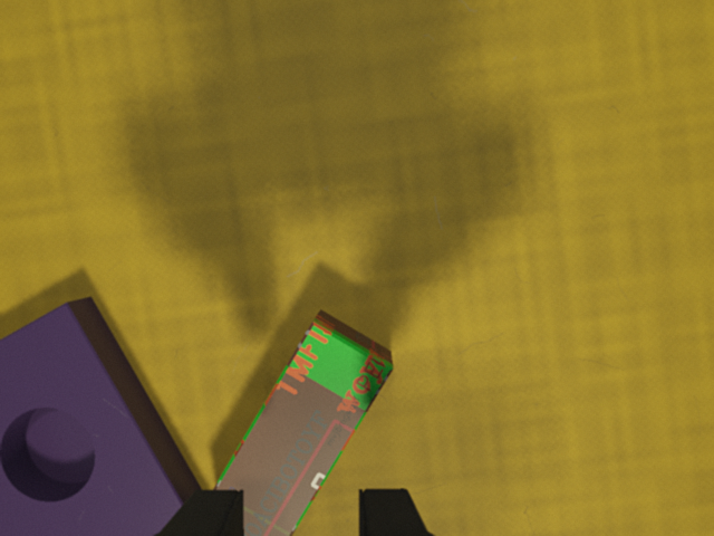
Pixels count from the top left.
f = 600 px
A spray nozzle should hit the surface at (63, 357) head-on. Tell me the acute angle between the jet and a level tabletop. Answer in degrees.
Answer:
90 deg.
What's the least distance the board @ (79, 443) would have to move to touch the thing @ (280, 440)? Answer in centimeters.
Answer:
0.4 centimetres.
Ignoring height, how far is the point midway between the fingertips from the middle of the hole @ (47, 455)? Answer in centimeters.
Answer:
7.9 centimetres.
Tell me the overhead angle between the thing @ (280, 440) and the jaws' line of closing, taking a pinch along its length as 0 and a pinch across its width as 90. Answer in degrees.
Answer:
59 deg.
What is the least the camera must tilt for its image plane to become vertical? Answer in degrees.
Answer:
86 deg.
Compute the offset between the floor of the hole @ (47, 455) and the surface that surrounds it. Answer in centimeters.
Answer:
1.3 centimetres.
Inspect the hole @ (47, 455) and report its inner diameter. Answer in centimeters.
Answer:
2.8 centimetres.
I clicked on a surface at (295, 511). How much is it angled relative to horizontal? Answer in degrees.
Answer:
1 deg.
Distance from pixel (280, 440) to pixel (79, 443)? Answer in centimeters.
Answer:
7.0 centimetres.
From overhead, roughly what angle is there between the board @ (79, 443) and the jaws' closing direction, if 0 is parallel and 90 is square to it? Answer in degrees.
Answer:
61 deg.
